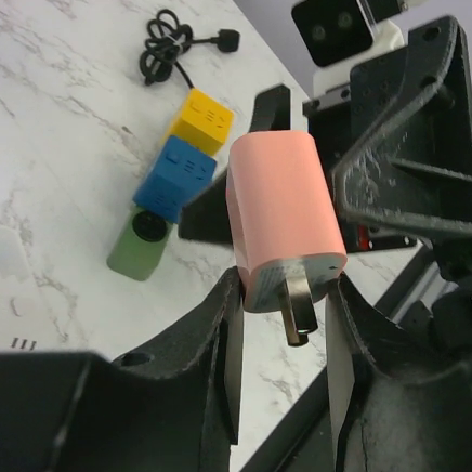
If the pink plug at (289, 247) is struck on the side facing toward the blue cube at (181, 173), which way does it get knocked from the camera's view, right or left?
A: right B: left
A: right
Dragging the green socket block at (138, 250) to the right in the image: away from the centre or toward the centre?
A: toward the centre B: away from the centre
A: toward the centre
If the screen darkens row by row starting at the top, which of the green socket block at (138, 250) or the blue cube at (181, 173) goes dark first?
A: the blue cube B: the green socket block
A: the blue cube
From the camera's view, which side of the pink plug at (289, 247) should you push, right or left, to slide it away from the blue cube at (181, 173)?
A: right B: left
B: left
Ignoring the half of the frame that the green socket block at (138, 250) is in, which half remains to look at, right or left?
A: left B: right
B: right
